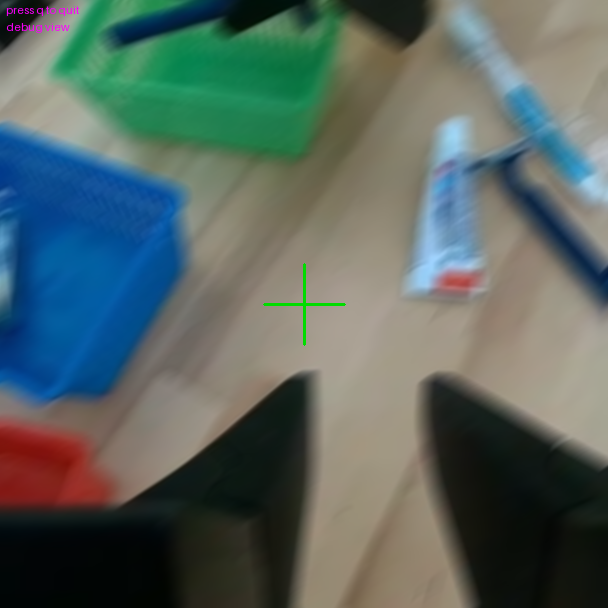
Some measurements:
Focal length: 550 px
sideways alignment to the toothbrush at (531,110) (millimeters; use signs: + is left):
-112
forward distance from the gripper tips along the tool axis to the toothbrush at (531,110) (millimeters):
245
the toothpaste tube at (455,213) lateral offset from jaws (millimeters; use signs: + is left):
-59
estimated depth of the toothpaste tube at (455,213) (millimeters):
288
